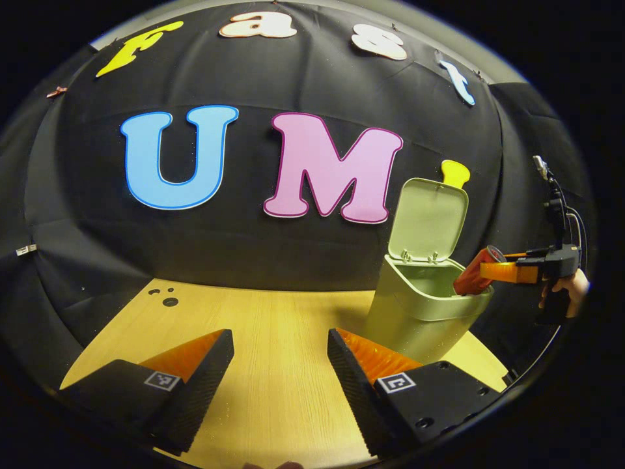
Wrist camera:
[request] Estimate depth: the spot at pixel (x=161, y=296). Reply in plain English.
[reply] The spot at pixel (x=161, y=296) appears at a camera distance of 0.530 m.
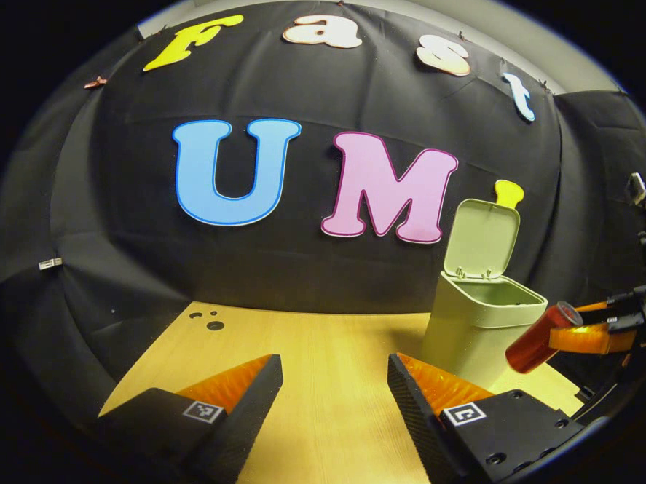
[request] Estimate depth: the bin near (x=476, y=328). Reply in plain English.
[reply] The bin near (x=476, y=328) appears at a camera distance of 0.302 m.
